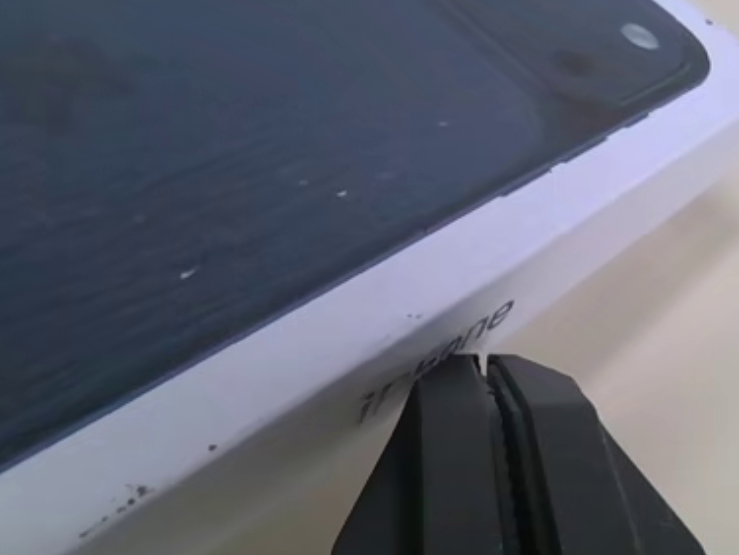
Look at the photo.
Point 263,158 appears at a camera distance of 9.2 cm.
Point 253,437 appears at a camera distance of 7.3 cm.
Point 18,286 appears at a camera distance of 7.6 cm.
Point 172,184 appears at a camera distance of 8.7 cm.
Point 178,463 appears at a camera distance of 6.9 cm.
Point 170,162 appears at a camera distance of 8.8 cm.
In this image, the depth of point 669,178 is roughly 11.7 cm.
